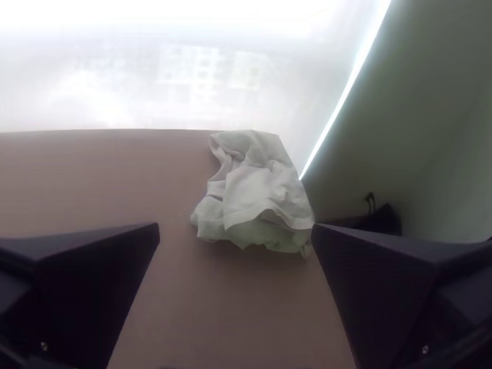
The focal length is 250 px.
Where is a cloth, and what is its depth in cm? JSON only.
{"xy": [252, 211], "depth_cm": 33.8}
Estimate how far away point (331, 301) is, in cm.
34.1
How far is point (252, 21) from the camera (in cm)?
54.7
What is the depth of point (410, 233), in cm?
136.2
